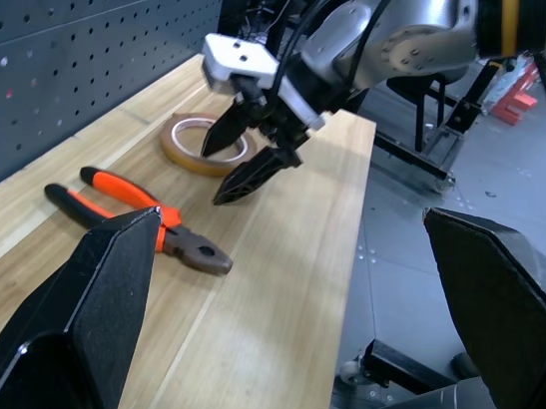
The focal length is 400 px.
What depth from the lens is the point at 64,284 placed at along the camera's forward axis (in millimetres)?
65

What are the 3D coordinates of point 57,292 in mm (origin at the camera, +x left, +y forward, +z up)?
(35, 63, -15)

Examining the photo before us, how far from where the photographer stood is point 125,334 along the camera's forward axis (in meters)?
0.078

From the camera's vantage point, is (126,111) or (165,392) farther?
(126,111)

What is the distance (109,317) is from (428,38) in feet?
0.895

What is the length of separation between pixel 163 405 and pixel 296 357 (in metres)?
0.093

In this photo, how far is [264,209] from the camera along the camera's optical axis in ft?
1.219

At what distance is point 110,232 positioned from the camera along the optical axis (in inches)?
3.06

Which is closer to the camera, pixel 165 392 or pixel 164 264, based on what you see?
pixel 165 392

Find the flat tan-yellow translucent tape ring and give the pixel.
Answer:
(188, 161)

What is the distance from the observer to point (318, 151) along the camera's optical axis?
0.482 metres

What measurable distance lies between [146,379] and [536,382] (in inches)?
8.49

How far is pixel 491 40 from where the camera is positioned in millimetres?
261

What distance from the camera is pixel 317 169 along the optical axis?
451 millimetres

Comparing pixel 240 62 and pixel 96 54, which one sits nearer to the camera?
pixel 240 62

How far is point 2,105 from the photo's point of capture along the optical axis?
0.295 m

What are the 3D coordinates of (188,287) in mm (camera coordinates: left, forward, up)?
(62, 285, -61)

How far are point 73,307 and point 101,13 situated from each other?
1.269ft
